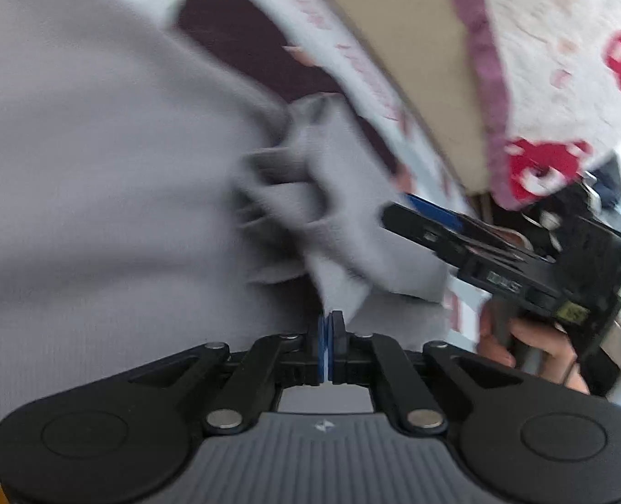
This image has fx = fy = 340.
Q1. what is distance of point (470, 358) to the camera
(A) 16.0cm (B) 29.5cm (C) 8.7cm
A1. C

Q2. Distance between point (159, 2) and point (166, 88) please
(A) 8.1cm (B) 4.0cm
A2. A

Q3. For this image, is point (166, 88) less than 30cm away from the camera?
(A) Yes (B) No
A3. A

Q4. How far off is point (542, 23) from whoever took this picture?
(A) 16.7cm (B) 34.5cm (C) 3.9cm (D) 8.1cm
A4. B

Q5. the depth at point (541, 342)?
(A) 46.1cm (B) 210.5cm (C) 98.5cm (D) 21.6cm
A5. D

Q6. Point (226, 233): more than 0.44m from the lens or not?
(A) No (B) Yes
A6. A

